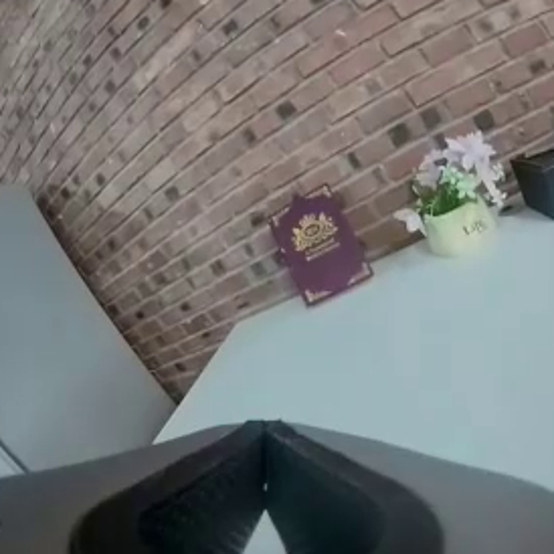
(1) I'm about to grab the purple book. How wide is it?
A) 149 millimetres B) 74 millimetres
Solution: A) 149 millimetres
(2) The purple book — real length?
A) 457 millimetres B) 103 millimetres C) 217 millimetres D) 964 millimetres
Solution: C) 217 millimetres
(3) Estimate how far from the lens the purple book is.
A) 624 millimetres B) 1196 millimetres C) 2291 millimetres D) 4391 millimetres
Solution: A) 624 millimetres
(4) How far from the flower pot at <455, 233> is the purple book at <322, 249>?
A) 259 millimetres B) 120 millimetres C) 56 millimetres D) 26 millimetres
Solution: A) 259 millimetres
